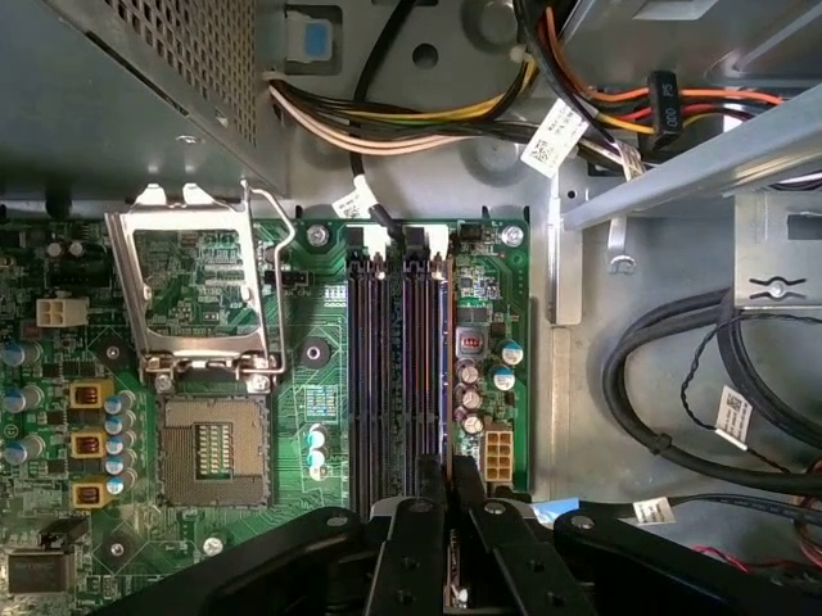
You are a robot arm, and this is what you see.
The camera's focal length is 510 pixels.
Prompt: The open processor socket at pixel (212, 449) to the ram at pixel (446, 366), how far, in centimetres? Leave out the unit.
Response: 9.2

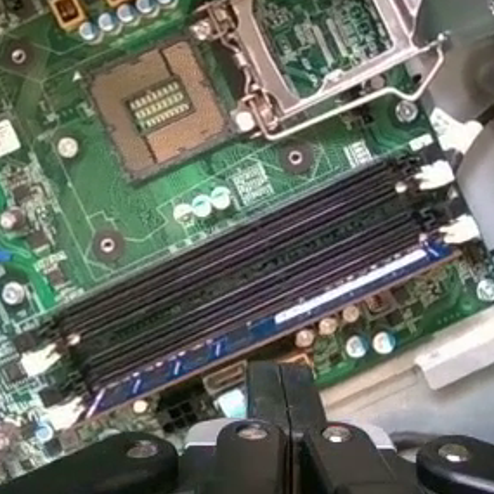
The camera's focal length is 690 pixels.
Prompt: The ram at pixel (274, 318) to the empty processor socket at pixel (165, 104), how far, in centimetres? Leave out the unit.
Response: 8.4

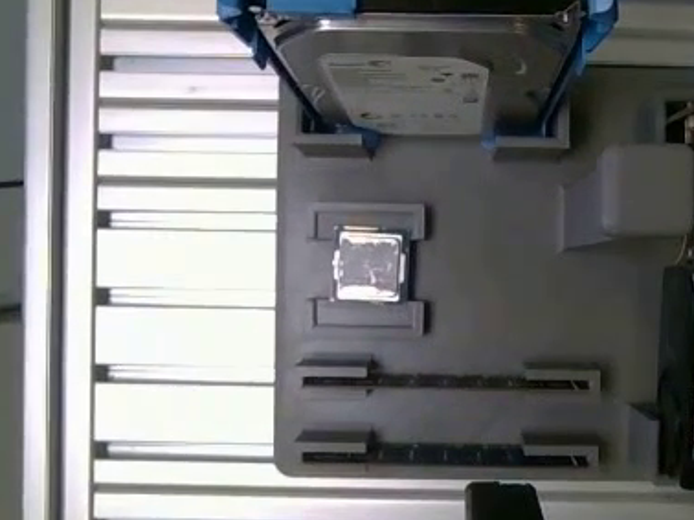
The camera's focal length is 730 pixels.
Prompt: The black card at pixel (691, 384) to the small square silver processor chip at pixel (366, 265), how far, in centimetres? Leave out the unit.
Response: 15.7

